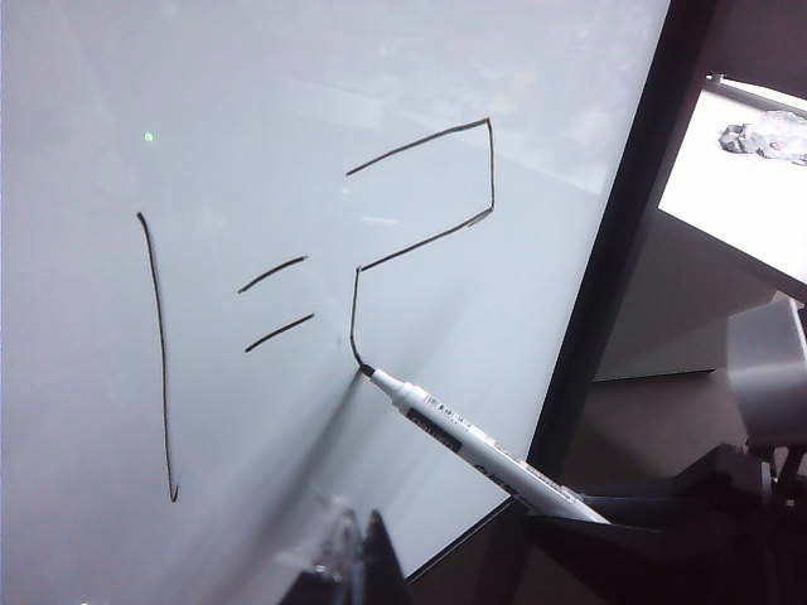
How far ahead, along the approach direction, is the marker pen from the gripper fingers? About 0.120 metres, forward only.
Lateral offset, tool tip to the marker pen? Just about 0.051 metres right.
